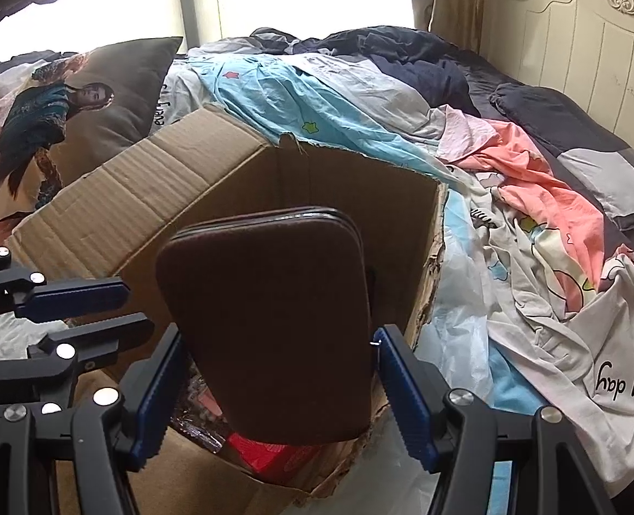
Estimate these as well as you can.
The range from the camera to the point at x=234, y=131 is 28.4 centimetres.
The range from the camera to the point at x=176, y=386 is 9.3 centimetres.
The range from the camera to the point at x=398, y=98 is 60.9 centimetres.
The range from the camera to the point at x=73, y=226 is 18.0 centimetres.
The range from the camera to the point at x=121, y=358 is 19.6 centimetres.
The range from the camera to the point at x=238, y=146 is 27.5 centimetres.
